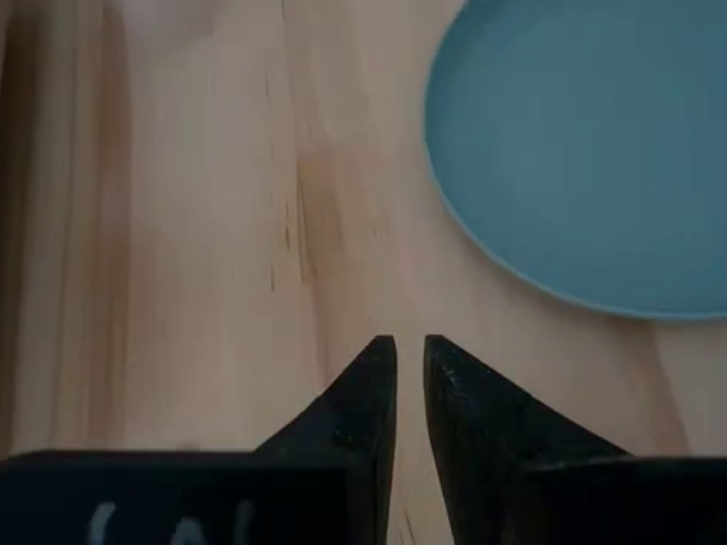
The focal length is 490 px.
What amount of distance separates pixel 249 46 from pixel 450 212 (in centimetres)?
17.9

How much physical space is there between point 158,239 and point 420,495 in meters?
0.195

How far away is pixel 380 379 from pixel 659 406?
0.485 feet

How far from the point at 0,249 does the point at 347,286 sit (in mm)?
244

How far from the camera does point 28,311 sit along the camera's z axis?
11.65 inches

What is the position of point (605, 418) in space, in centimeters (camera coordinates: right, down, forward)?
(9.2, 5.6, 18.3)

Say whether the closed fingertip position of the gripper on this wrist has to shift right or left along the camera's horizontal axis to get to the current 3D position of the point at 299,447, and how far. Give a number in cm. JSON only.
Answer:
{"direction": "left", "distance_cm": 2.0}

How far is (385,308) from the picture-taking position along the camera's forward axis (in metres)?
0.224

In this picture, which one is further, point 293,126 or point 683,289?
point 293,126

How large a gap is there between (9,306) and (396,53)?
275 millimetres

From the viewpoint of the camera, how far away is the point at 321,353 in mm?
227

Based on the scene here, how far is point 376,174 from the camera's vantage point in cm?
24.4

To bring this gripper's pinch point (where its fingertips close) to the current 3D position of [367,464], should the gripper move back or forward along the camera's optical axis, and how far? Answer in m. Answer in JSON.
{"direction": "back", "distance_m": 0.055}

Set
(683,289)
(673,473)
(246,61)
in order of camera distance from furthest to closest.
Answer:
1. (246,61)
2. (683,289)
3. (673,473)

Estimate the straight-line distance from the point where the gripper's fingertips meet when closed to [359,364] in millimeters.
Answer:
24

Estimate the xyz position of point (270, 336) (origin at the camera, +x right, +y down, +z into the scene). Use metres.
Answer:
(-0.045, 0.031, 0.238)

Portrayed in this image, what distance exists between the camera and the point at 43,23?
37.3 centimetres

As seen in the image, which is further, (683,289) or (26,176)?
(26,176)

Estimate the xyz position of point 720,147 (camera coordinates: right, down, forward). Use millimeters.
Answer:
(145, -51, 195)

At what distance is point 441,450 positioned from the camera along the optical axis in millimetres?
90

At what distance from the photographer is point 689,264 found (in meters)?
0.186

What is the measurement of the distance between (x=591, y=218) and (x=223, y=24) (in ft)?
0.821

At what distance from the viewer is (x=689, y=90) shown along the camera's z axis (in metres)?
0.205

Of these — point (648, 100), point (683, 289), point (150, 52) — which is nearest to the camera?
point (683, 289)

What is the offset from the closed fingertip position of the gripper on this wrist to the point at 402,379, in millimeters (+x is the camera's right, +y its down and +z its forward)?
(5, 26, 103)

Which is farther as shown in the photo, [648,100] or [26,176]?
[26,176]

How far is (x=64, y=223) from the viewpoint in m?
0.307
